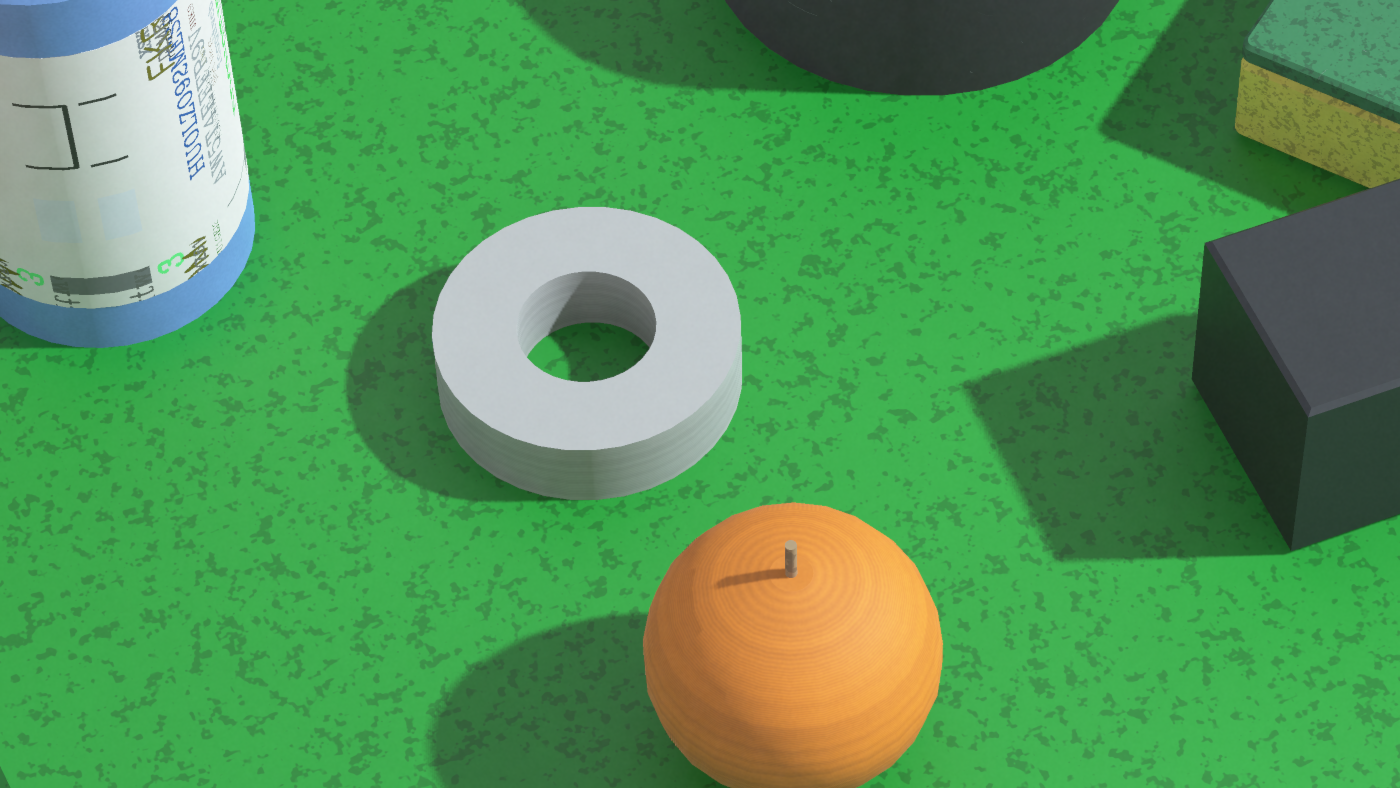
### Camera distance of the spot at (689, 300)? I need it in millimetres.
Looks like 1069 millimetres.

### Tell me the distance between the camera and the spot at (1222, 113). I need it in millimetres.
Roughly 1124 millimetres.

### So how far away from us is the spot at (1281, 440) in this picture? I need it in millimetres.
I'd estimate 1027 millimetres.

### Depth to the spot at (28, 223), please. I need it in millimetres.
Around 1056 millimetres.

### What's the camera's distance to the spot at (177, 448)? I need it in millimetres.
1072 millimetres or so.

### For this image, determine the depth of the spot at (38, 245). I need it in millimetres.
Approximately 1062 millimetres.

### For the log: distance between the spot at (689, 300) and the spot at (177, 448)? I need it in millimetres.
Just about 122 millimetres.

